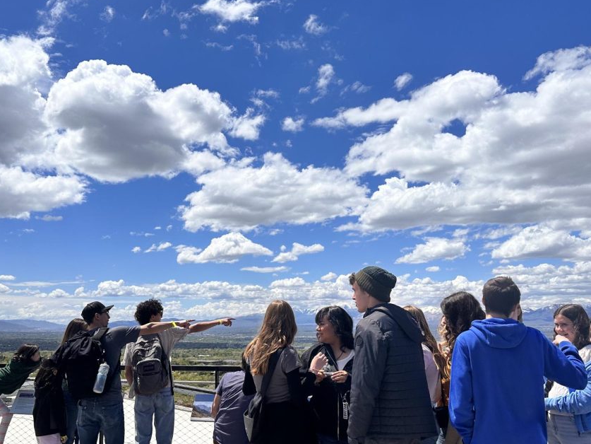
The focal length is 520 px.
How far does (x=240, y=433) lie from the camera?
13.0ft

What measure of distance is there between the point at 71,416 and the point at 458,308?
144 inches

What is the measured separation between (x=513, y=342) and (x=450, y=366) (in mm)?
523

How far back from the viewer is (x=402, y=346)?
2.87 m

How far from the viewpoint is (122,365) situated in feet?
17.2

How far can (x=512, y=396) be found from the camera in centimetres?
265

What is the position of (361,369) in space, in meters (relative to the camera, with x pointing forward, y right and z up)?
(2.80, 0.35, -0.80)

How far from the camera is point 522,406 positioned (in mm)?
2649

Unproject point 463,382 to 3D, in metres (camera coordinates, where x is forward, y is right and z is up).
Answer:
(2.72, 0.86, -0.84)

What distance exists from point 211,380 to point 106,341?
7.72 feet

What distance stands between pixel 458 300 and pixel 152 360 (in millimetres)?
2692

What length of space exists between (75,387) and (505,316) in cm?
329

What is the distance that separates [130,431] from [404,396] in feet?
47.1

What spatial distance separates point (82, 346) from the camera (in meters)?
4.16

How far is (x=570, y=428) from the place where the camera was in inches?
126

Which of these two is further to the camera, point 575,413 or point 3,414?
point 3,414

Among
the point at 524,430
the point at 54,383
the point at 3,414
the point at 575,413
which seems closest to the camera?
the point at 524,430

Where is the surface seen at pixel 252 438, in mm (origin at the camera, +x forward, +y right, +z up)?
(3018, -258, -1290)

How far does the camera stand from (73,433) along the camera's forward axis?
4.82 m

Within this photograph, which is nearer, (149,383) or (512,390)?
(512,390)

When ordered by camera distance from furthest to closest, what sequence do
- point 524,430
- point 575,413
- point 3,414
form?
point 3,414, point 575,413, point 524,430

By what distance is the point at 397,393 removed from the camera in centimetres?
282

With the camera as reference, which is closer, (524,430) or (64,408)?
(524,430)
